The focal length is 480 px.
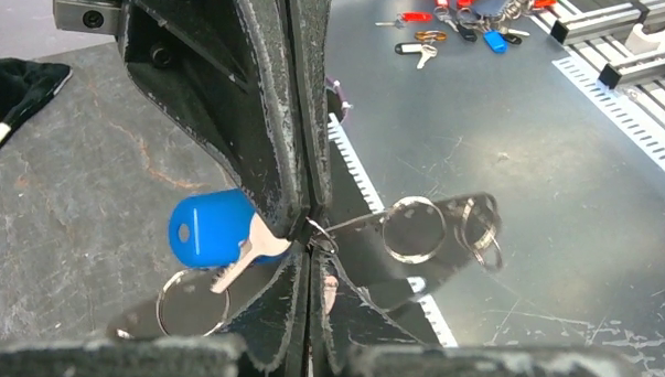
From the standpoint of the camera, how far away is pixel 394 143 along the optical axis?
0.60 meters

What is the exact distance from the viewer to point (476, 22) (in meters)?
0.75

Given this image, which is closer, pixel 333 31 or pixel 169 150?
pixel 169 150

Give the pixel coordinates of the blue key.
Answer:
(211,226)

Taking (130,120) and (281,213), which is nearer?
(281,213)

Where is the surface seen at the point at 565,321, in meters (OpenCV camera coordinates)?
(0.222, 0.127, 0.459)

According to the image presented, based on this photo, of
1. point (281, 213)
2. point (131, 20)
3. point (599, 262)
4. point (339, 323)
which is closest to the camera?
point (339, 323)

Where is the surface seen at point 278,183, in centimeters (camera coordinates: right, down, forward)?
(-1.3, -0.1, 11.2)

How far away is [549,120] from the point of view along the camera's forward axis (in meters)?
0.63

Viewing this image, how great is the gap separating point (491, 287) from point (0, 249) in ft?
1.72

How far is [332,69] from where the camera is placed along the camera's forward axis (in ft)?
2.27

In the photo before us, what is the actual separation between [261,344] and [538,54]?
2.459 feet

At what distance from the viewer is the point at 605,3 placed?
2.25 m

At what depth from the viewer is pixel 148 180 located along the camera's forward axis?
1.865 ft

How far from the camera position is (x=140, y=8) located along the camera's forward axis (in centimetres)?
13.4

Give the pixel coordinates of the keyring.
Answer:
[323,243]

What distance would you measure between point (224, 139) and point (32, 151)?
1.926ft

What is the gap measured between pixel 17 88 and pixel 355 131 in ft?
1.54

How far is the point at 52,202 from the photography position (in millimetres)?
546
